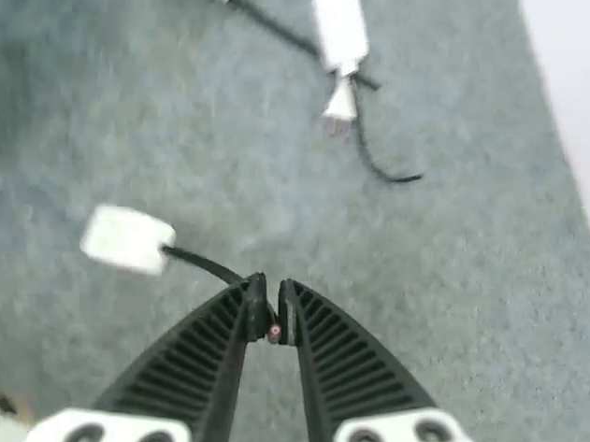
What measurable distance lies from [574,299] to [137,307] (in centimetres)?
44.2

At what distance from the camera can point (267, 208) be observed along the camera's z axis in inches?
12.36

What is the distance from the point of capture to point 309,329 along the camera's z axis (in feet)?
0.35

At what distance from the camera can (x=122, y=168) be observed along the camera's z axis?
0.904ft

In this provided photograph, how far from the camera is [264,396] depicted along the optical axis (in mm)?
317

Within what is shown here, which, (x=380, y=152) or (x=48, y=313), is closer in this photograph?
(x=48, y=313)

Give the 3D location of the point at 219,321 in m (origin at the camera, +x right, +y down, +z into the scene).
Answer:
(-0.019, 0.025, 0.105)

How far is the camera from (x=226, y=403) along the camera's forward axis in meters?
0.09

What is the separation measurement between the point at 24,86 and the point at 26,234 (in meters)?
0.09

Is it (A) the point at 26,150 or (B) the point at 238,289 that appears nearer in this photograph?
(B) the point at 238,289

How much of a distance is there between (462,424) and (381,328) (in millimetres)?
137

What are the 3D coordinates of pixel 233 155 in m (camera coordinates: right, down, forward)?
(-0.044, -0.047, 0.302)

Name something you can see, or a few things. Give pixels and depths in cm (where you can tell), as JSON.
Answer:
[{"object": "small white plug", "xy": [341, 105], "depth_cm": 33.3}, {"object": "white block", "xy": [127, 240], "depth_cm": 27.6}, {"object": "thin black cable", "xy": [208, 266]}]

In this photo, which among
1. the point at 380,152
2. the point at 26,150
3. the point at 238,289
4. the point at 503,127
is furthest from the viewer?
the point at 503,127

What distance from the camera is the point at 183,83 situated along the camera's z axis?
0.943ft

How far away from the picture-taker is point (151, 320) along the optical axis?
28.6 cm

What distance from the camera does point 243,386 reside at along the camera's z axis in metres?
0.31

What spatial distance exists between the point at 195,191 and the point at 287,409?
0.590ft
